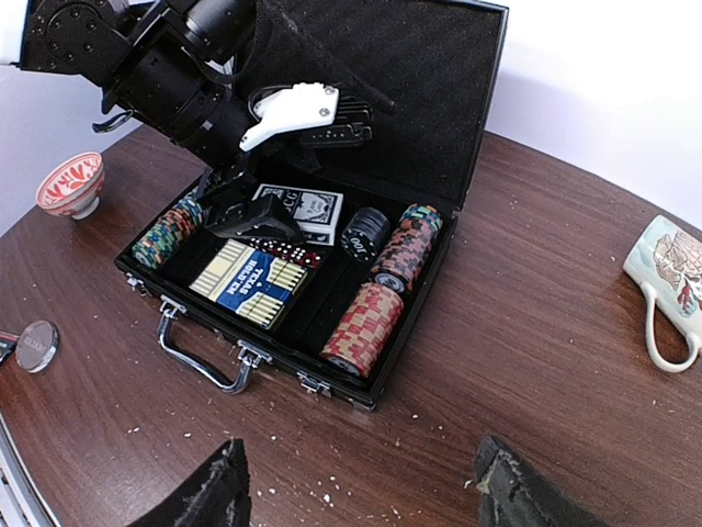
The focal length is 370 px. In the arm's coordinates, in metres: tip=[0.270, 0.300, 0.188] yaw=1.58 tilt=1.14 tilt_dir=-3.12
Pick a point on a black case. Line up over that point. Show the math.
Black case: pixel (430, 54)
Going straight down, the gripper lands at: (369, 504)
Offset right in the image ≈ 0.070 m
Offset up in the image ≈ 0.330 m
Image right, in the arm's axes = (cos(yaw), sin(yaw)) = (cos(1.58), sin(1.58)) = (-0.009, 1.000)
Image up, in the arm's axes = (-sin(yaw), cos(yaw)) = (-1.000, -0.009)
Move = offset right · image right + offset up · image up = 0.070 · (-0.009, 1.000) + 0.330 · (-1.000, -0.009) = (-0.331, 0.067) m
New position = tip + move = (0.270, 0.300) + (-0.331, 0.067) = (-0.061, 0.367) m
Distance to move = √((-0.331)² + 0.067²) = 0.338 m
Lined up to begin with (within 0.02 m)? 0.338 ≥ 0.02, so no
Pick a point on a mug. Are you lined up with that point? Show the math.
Mug: pixel (664, 262)
Going straight down, the gripper lands at: (369, 504)
Offset right in the image ≈ 0.293 m
Offset up in the image ≈ 0.159 m
Image right, in the arm's axes = (cos(yaw), sin(yaw)) = (cos(1.58), sin(1.58)) = (-0.009, 1.000)
Image up, in the arm's axes = (-sin(yaw), cos(yaw)) = (-1.000, -0.009)
Move = offset right · image right + offset up · image up = 0.293 · (-0.009, 1.000) + 0.159 · (-1.000, -0.009) = (-0.162, 0.292) m
New position = tip + move = (0.270, 0.300) + (-0.162, 0.292) = (0.108, 0.592) m
Distance to move = √((-0.162)² + 0.292²) = 0.334 m
Lined up (within 0.02 m)? 0.334 ≥ 0.02, so no
